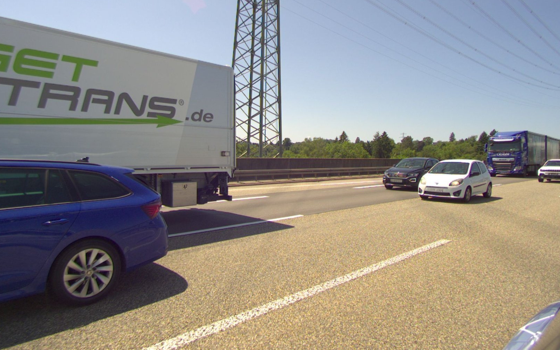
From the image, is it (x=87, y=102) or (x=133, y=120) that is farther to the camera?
(x=133, y=120)

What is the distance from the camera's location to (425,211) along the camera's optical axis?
10.1m

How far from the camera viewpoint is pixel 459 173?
1282cm

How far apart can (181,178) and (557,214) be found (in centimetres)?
1000

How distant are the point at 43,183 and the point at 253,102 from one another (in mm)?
53844

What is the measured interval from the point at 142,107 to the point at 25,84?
2.01m

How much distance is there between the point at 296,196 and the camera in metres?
13.5

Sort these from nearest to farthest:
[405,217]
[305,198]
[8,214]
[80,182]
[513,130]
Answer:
[8,214], [80,182], [405,217], [305,198], [513,130]

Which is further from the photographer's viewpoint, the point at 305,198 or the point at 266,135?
the point at 266,135

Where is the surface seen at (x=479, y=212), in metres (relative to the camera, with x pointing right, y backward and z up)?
(5.59, -10.27, -0.99)

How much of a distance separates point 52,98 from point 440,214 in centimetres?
951

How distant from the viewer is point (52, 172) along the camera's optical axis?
11.0 feet

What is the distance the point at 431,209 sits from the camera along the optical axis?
1057cm

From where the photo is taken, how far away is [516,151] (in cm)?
3028

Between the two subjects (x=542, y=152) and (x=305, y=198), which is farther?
(x=542, y=152)

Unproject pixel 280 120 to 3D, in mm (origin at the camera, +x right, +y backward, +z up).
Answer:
(61, -53713, 8202)

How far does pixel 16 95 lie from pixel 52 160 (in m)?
2.86

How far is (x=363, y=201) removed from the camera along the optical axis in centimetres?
1222

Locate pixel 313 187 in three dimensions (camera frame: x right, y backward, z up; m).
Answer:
(1.62, -17.49, -0.59)

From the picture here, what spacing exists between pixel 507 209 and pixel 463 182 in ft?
5.78

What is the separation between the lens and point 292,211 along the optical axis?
9.87 metres

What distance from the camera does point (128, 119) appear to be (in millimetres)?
6607

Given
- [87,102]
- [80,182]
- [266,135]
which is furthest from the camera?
[266,135]
